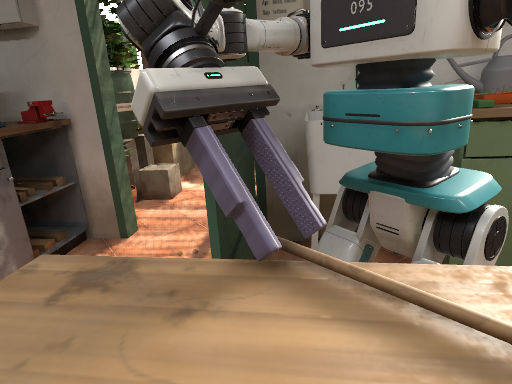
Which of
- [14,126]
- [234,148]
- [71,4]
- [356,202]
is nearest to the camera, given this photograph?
[356,202]

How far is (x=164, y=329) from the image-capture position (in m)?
0.213

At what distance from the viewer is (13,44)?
7.212 feet

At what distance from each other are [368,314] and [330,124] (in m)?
0.588

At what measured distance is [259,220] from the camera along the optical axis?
263mm

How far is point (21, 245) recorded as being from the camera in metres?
1.906

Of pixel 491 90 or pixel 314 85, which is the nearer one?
pixel 491 90

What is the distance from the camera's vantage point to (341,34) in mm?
658

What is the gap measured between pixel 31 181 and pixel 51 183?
0.643 feet

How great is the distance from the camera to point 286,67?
198.2cm

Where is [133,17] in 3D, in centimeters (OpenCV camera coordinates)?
(-11.8, -16.8, 32.9)

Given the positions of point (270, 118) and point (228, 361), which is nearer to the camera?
point (228, 361)

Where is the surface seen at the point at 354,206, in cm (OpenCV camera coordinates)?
(26.7, 3.9, 92.7)

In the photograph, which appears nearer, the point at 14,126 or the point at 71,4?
the point at 14,126

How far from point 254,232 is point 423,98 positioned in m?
0.470

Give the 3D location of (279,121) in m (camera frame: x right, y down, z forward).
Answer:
(0.143, -0.429, 2.082)

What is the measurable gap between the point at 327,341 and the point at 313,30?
684mm

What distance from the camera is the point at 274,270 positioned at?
273 mm

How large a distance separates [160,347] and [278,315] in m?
0.074

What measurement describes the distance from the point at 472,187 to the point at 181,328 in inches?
27.96

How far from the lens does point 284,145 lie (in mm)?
2122

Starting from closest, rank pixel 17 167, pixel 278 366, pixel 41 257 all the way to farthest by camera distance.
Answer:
pixel 278 366
pixel 41 257
pixel 17 167

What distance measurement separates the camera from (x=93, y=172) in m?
2.391
